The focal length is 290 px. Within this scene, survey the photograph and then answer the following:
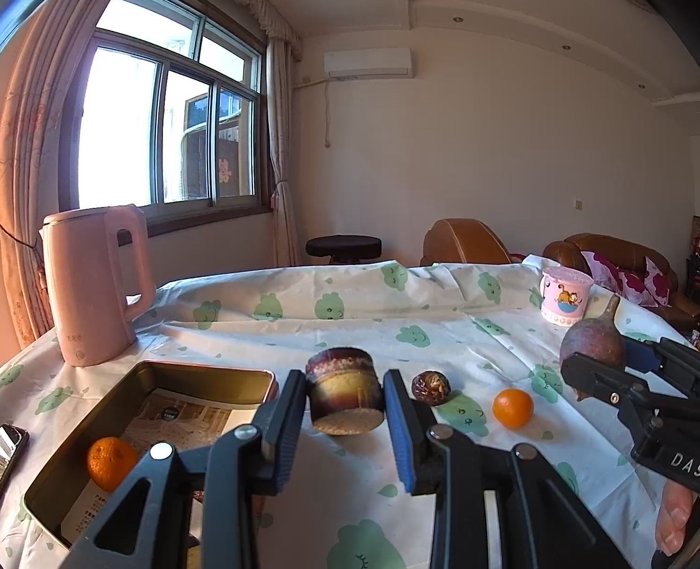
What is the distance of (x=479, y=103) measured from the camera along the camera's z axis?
6.664ft

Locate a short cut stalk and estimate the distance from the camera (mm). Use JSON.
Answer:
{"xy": [344, 390], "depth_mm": 106}

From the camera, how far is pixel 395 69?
2003 millimetres

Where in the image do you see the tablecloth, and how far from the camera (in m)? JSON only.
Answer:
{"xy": [306, 313], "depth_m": 0.420}

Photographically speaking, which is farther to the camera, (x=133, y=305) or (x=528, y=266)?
(x=528, y=266)

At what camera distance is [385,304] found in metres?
0.43

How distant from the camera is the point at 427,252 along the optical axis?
81.91 inches

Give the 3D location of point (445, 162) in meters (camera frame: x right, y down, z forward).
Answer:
(0.840, -1.086, 2.271)

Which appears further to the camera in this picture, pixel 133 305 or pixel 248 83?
pixel 248 83

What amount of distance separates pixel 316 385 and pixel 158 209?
4.967 ft

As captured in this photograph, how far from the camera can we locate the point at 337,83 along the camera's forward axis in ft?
7.23

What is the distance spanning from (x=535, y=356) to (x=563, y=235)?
107.17 inches

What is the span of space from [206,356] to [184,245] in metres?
1.29

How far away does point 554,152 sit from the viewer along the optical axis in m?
2.00

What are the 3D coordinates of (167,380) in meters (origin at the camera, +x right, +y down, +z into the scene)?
(-0.179, 0.091, 0.227)

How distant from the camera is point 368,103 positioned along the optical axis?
2.23 metres

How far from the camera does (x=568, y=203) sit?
2099mm

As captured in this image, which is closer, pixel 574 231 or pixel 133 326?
pixel 133 326

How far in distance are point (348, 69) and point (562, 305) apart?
2626 mm
